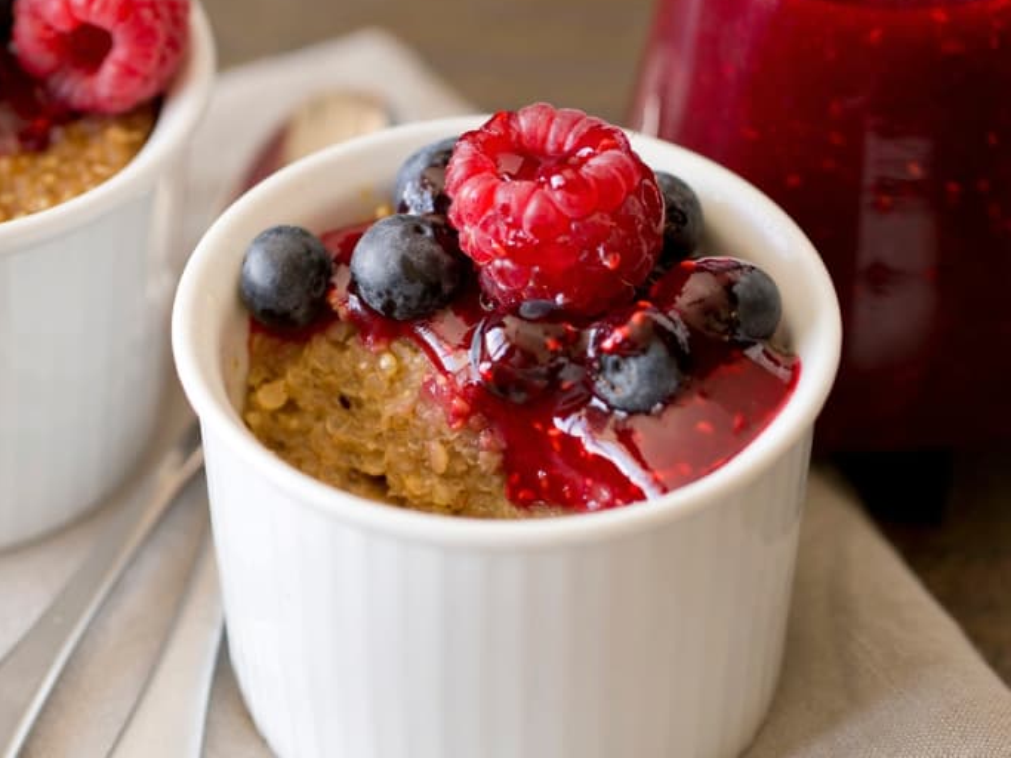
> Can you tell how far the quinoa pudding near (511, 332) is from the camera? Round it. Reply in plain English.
About 0.30 meters.
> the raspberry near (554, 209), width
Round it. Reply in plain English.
Looks like 0.02 meters.
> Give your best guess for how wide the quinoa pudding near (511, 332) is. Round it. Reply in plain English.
I'd say 0.06 meters.
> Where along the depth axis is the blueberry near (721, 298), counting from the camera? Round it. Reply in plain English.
Depth: 0.30 meters.
